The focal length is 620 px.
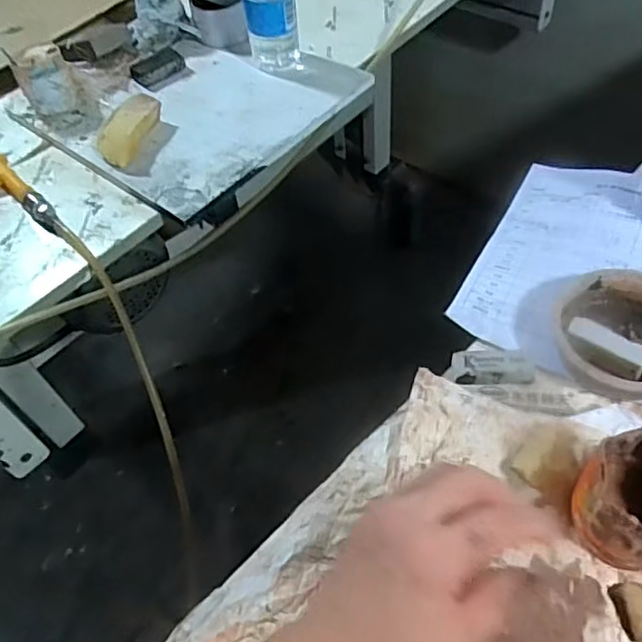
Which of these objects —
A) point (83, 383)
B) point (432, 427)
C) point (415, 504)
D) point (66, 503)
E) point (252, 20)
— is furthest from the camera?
point (83, 383)

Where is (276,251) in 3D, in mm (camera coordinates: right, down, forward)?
(-131, -203, 1817)

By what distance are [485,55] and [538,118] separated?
0.217 metres

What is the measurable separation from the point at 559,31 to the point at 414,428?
1.297 meters

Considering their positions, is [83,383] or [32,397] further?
[83,383]

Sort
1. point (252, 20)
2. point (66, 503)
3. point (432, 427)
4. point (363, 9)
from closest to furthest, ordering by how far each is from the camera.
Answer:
point (432, 427) < point (252, 20) < point (363, 9) < point (66, 503)

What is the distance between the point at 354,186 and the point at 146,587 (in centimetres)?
129.2

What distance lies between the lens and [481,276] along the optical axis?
2.109 ft

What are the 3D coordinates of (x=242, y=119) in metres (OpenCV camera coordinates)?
(-0.101, -0.260, 0.798)

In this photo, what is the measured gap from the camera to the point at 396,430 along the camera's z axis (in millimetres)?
537

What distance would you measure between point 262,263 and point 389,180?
0.507 meters

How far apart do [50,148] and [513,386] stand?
2.110ft

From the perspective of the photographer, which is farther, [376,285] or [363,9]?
[376,285]

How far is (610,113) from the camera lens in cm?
147.8

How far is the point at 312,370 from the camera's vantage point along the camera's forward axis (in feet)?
5.397

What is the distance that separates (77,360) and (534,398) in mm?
1443

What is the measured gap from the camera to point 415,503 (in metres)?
0.297

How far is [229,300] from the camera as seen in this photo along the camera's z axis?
1765 mm

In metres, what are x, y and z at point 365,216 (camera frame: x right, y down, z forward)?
(0.135, -0.317, 1.871)

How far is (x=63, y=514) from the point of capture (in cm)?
144.2

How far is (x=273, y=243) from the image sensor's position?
6.002ft

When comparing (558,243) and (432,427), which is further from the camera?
(558,243)

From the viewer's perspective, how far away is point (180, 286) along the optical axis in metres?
1.797
